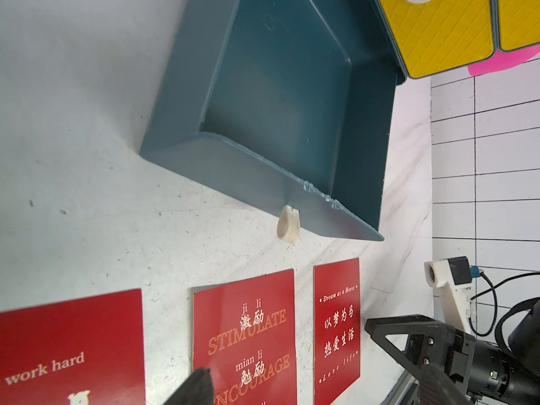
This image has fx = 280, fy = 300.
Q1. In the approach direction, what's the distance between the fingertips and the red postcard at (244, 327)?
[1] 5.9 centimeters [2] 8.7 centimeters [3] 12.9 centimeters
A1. 2

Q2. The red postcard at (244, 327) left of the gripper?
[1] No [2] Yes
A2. 2

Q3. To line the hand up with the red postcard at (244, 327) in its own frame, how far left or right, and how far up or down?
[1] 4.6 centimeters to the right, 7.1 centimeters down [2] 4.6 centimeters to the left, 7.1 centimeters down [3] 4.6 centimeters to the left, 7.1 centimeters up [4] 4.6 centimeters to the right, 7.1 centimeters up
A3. 2

